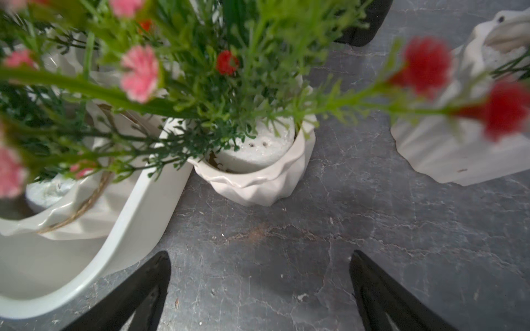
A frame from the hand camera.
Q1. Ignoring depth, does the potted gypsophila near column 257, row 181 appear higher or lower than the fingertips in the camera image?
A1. higher

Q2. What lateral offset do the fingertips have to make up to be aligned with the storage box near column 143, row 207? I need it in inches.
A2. 2.9 inches left

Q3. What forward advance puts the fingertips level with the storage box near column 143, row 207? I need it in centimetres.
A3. 2.9 centimetres

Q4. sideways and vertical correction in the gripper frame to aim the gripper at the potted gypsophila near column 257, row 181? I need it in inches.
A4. 0.1 inches left, then 1.4 inches up

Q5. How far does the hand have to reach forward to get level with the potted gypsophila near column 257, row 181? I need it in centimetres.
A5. 2.1 centimetres

